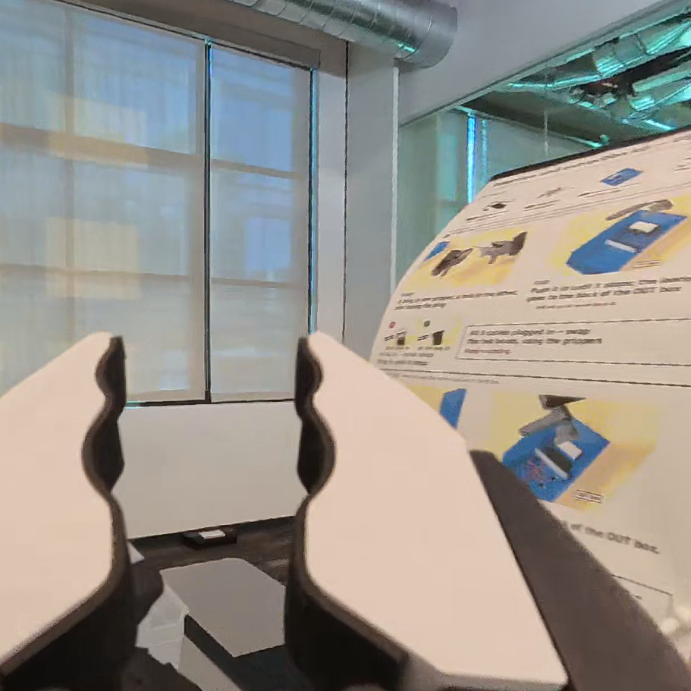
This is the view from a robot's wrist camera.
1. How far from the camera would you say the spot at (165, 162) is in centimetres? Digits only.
326.7
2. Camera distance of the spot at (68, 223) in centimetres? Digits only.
289.6
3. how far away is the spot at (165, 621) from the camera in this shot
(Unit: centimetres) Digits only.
50.4
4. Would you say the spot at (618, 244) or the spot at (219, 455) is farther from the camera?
spot at (219, 455)
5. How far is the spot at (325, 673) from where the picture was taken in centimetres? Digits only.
7.4
